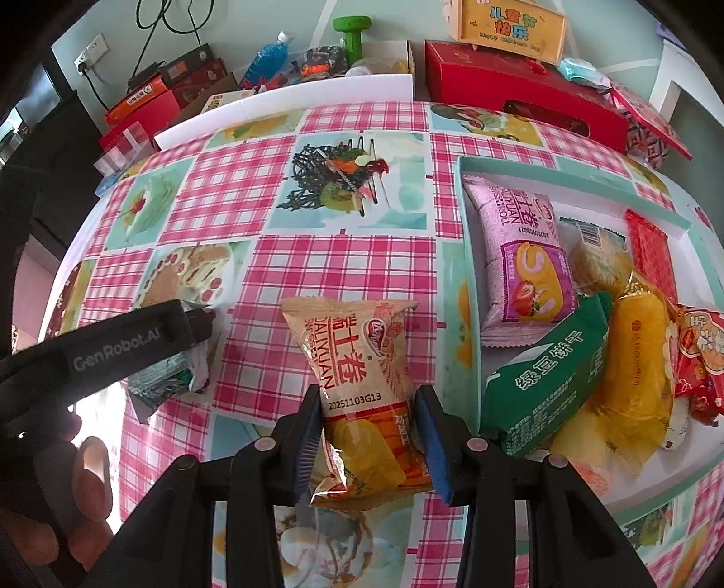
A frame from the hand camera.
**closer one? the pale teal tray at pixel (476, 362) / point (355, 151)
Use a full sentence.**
Between point (355, 151) and the pale teal tray at pixel (476, 362), the nearer to the camera turns out to be the pale teal tray at pixel (476, 362).

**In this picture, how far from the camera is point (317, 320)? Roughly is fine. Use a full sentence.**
From the lens, point (317, 320) is about 0.12 m away.

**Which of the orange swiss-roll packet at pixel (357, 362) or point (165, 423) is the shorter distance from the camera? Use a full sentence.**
Comparing the orange swiss-roll packet at pixel (357, 362) and point (165, 423), the smaller distance from the camera belongs to the orange swiss-roll packet at pixel (357, 362).

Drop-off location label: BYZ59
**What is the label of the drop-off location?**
BYZ59

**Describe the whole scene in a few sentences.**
A table is covered with a pink-and-white checked cloth that has food pictures printed on it, and a black gripper reaches in from the bottom with a snack packet between its jaws. On the right is a white tray with a pale teal rim, filled with colourful wrapped snacks. Boxes, a blue bottle and other odds and ends sit along the back, and a hand is visible at the left edge.

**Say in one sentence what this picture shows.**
A black two-jawed gripper is at a wrapped snack on a table with a checked cloth, next to a tray of other packaged snacks.

